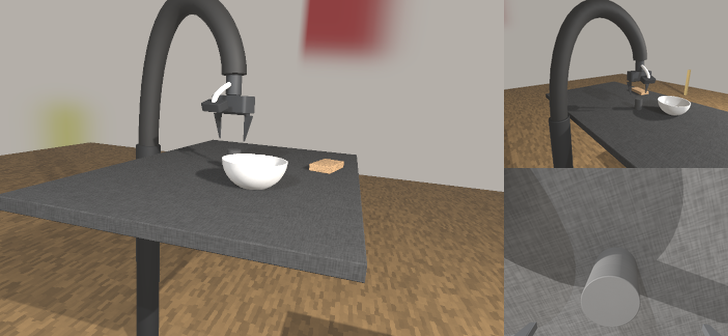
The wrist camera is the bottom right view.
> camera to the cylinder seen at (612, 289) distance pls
approx. 12.8 cm
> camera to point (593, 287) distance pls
approx. 12.9 cm
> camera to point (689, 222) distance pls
approx. 17.1 cm
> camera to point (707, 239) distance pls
approx. 17.5 cm
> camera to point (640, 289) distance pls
approx. 19.7 cm
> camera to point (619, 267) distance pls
approx. 13.9 cm
